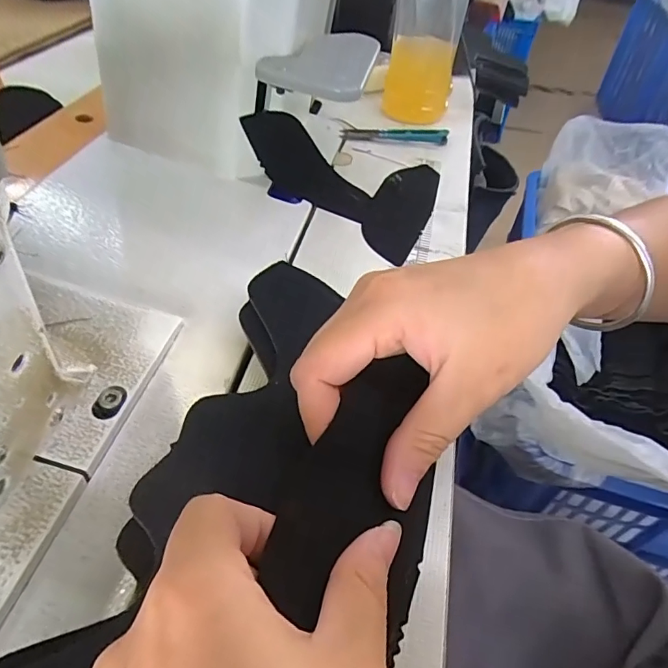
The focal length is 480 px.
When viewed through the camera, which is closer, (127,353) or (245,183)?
(127,353)

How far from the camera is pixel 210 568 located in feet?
0.368

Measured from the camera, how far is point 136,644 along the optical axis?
0.102 meters

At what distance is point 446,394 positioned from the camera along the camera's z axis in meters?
0.173

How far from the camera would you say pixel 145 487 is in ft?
0.598

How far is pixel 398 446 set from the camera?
0.578 ft

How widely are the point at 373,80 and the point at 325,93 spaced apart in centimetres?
26.8

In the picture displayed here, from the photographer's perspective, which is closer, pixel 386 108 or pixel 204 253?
pixel 204 253

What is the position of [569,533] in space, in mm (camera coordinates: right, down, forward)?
(183, 155, 375)

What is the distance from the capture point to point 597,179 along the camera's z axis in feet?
2.551

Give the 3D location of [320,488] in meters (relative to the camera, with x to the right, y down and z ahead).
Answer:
(-0.005, 0.060, 0.186)

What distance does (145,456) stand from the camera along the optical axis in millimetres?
219

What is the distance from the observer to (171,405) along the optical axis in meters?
0.239

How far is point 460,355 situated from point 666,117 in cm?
238.0

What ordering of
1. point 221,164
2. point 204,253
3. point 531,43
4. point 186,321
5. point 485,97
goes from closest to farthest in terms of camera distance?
point 186,321
point 204,253
point 221,164
point 485,97
point 531,43

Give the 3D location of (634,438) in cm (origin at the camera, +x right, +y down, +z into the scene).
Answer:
(27.2, 9.5, 43.7)

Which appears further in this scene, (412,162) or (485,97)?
(485,97)

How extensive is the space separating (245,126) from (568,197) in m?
0.587

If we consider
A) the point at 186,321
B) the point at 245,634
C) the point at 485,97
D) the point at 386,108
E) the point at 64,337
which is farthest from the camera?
the point at 485,97

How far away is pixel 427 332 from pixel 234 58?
0.249 meters

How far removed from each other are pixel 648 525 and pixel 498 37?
2.117 meters

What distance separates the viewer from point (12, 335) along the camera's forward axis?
15.9 centimetres

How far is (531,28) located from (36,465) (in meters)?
2.772
